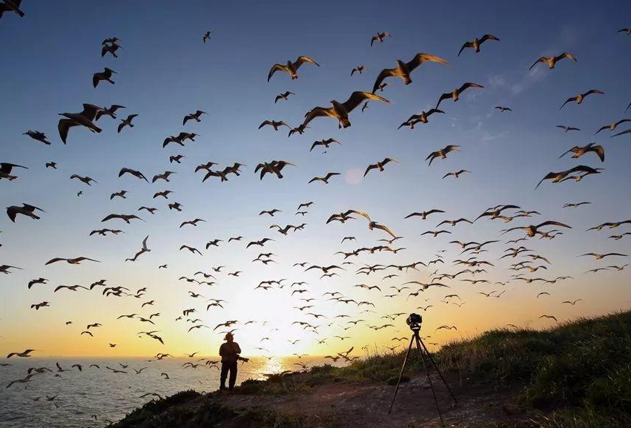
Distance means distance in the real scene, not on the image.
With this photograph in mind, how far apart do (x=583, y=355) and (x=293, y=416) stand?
28.9 ft

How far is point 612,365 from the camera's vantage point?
8213 mm

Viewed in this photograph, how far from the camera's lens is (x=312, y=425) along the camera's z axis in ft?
32.3

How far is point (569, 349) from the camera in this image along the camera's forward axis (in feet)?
35.4

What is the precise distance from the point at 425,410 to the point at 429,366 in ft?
15.6

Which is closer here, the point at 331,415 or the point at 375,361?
the point at 331,415

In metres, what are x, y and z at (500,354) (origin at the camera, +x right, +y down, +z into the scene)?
(7.21, 5.54, 12.68)

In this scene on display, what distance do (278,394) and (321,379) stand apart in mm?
3231

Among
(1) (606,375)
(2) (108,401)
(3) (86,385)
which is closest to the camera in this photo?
(1) (606,375)

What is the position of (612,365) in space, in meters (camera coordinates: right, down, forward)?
(7.32, 3.76, 8.14)

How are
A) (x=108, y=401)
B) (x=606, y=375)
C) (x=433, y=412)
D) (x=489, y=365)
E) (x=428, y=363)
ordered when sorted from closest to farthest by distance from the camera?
(x=606, y=375) → (x=433, y=412) → (x=489, y=365) → (x=428, y=363) → (x=108, y=401)

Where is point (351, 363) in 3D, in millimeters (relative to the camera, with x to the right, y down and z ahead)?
(2249, 9643, 20077)

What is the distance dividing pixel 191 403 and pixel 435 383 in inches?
441

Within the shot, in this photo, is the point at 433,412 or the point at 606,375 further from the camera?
the point at 433,412

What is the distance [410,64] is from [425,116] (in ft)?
16.5

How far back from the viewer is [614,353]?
29.0ft

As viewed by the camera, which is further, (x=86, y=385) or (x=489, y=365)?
(x=86, y=385)

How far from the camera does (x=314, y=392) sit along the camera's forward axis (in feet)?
48.2

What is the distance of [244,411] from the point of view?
11739 mm

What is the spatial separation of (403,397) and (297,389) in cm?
587

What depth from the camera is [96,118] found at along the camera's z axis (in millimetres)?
7501

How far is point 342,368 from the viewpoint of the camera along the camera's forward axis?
20478mm

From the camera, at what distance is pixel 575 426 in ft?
15.2
